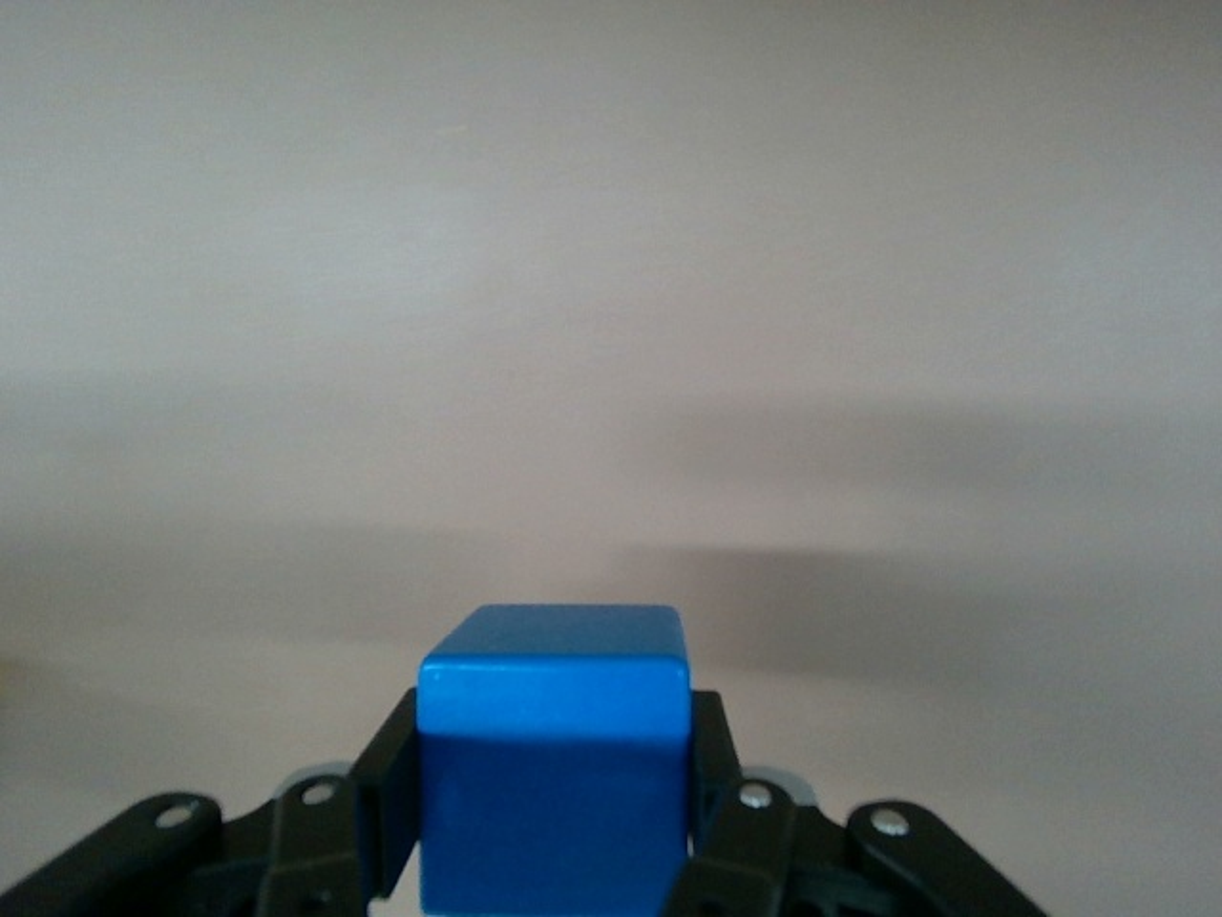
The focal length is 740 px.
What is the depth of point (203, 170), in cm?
30.2
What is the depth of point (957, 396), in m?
0.290
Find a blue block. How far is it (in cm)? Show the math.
Pixel: (554, 707)
Opposite edges: (422, 761), (686, 761)
Size in pixels = 686 - 422 = 264 px
True size ≈ 4.8 cm
Distance = focal length × true size / size in pixels = 740 × 4.8 / 264 = 13.5 cm
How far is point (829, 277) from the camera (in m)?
0.287
